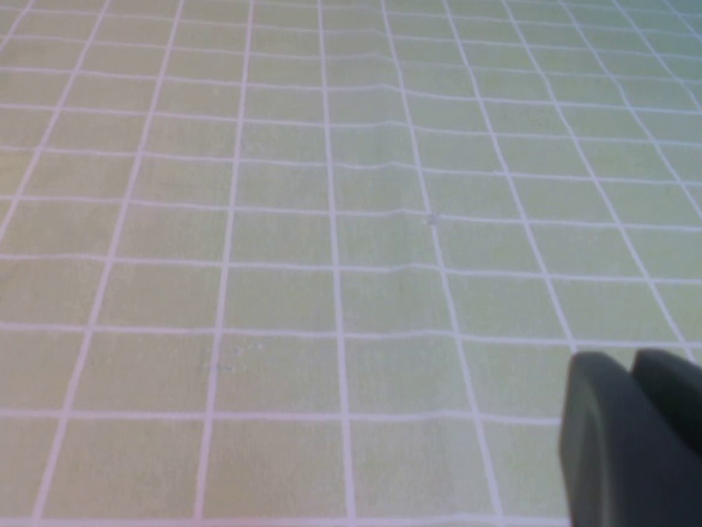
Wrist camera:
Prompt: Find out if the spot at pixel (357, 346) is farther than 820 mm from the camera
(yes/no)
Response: No.

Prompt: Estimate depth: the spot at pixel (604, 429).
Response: Maybe 87 mm.

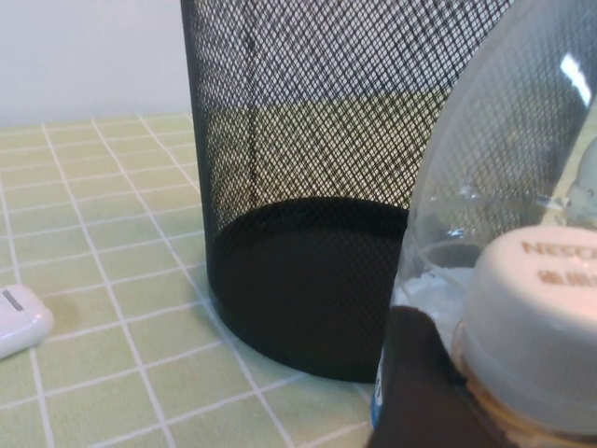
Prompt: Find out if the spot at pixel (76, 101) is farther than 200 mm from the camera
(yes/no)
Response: Yes.

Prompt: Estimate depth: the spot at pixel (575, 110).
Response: Maybe 123 mm.

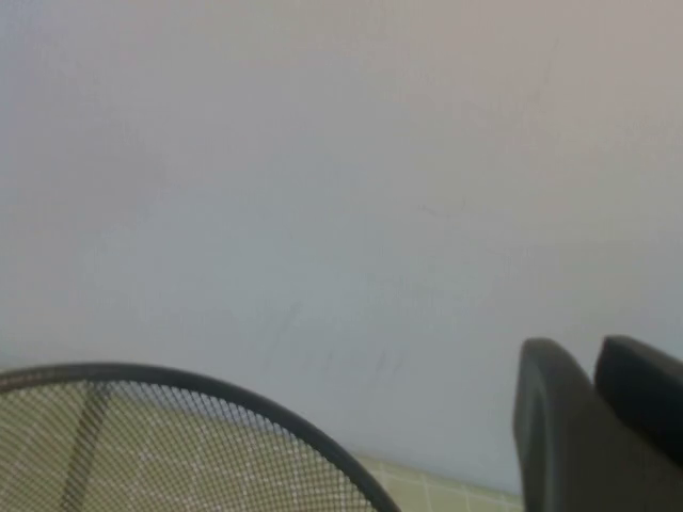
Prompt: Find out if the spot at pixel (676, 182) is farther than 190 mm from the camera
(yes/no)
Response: Yes.

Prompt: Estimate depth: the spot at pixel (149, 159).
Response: Maybe 457 mm.

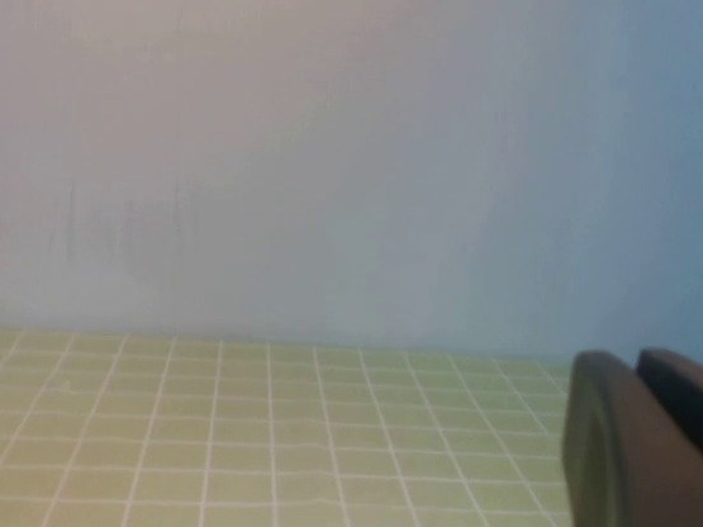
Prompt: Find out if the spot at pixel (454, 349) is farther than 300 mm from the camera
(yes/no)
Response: Yes.

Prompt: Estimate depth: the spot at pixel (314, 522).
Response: Maybe 463 mm.

